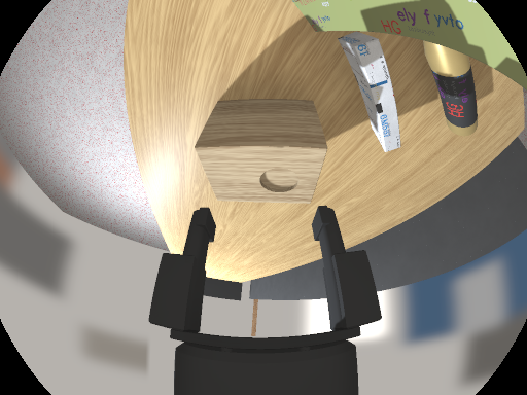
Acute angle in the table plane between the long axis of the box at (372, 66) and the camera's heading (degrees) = 38 degrees
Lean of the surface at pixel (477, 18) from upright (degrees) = 16 degrees
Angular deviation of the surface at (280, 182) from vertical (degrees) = 90 degrees
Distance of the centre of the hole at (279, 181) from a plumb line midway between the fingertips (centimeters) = 1 cm
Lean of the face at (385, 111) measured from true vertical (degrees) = 90 degrees
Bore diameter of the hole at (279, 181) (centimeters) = 3 cm
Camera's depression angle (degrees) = 33 degrees
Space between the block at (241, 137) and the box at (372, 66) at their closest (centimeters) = 5 cm
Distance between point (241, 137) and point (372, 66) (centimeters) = 11 cm
